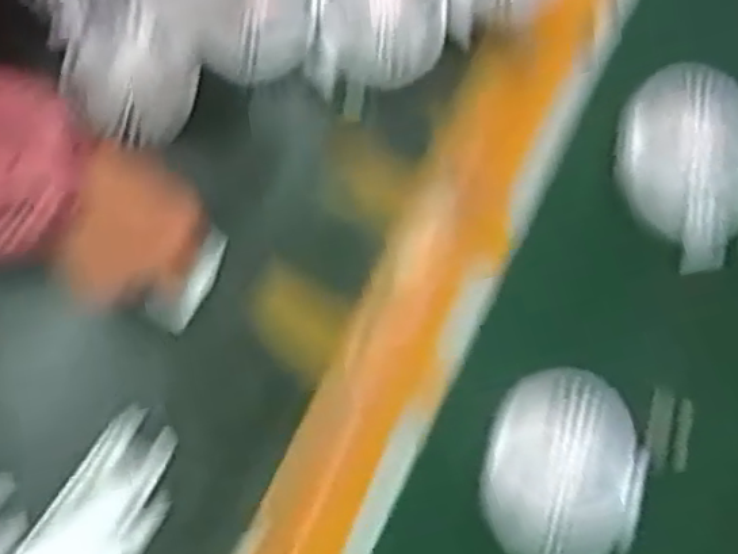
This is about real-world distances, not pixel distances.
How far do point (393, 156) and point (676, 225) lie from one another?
199 millimetres

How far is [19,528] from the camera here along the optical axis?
20.67 inches

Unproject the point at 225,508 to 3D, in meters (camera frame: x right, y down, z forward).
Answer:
(-0.096, 0.149, 0.568)

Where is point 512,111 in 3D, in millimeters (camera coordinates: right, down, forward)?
(98, -118, 607)

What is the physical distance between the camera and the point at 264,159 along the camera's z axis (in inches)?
23.21

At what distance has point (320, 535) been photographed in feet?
1.861

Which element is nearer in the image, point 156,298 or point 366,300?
point 156,298

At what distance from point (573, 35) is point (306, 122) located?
20.5 cm

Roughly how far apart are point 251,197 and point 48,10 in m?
0.186

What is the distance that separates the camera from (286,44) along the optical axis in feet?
1.894

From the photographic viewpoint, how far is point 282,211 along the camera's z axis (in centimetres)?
59.1

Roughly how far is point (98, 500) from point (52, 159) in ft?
0.782

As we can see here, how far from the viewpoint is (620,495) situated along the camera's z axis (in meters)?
0.564

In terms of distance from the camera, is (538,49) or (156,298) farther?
(538,49)

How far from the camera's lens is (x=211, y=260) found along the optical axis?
1.828ft

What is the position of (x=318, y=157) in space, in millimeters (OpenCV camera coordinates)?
(-37, -85, 593)

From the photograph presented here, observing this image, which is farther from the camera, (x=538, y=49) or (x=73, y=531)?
(x=538, y=49)

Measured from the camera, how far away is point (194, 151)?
59.4 cm

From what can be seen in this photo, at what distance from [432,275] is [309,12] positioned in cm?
20.0

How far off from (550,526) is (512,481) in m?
0.035

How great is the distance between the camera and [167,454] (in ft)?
1.797
